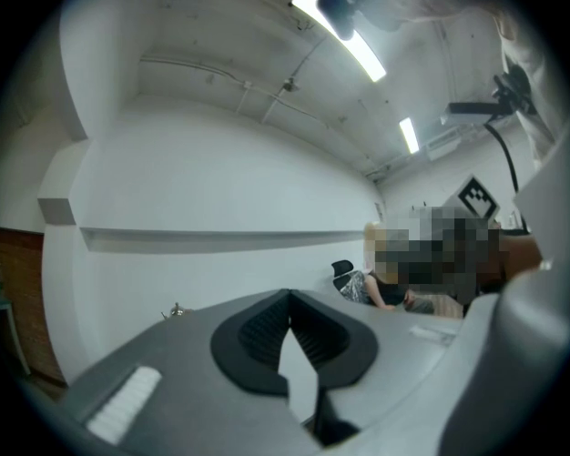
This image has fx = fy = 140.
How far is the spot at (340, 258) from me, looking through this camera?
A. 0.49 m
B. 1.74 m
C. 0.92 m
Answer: B.
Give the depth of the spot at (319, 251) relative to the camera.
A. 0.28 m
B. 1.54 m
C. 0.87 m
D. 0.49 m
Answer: B.
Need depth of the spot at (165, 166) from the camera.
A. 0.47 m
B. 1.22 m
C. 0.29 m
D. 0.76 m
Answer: D.
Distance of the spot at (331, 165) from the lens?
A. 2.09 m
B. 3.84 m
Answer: A.
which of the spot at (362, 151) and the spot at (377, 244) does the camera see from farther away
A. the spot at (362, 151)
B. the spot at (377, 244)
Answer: A.
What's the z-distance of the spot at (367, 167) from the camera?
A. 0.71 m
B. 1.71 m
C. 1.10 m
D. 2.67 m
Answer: D.
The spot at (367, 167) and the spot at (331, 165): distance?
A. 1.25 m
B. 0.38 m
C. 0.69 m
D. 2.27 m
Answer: A.
